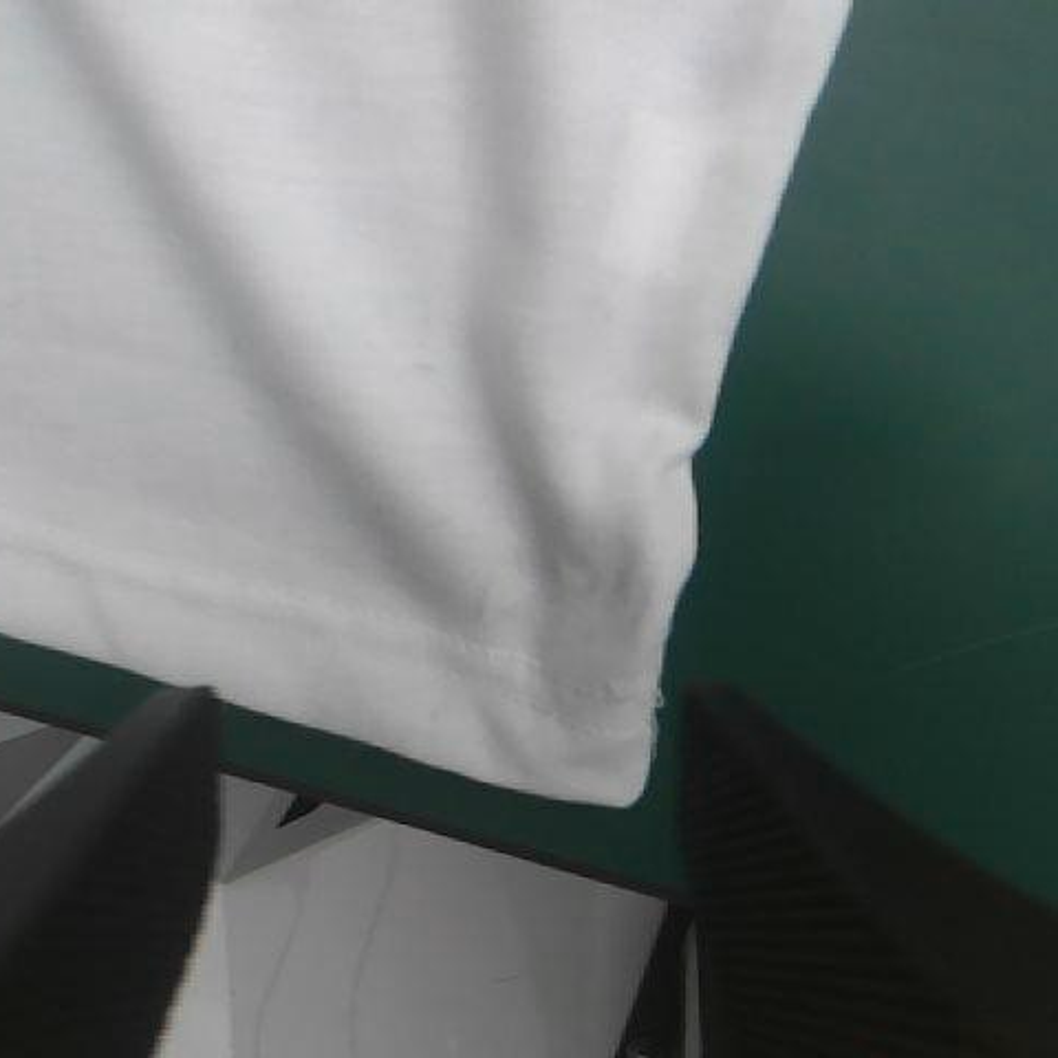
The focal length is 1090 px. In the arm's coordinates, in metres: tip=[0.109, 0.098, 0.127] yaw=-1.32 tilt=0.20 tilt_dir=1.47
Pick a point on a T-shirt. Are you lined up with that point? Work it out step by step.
T-shirt: pixel (261, 351)
Where the gripper would land: (496, 596)
Gap right in the picture ≈ -0.036 m
Gap up in the picture ≈ 0.037 m
Picture right, in the arm's axes = (cos(yaw), sin(yaw)) = (cos(-1.32), sin(-1.32)) = (0.248, -0.969)
Picture up, in the arm's axes = (-sin(yaw), cos(yaw)) = (0.969, 0.248)
Move = gap right × picture right + gap up × picture up = -0.036 × (0.248, -0.969) + 0.037 × (0.969, 0.248) = (0.027, 0.044) m
Goal = tip + move = (0.109, 0.098) + (0.027, 0.044) = (0.136, 0.142) m
Length of the move = √(0.027² + 0.044²) = 0.052 m
Lined up (within 0.02 m)? 0.052 ≥ 0.02, so no
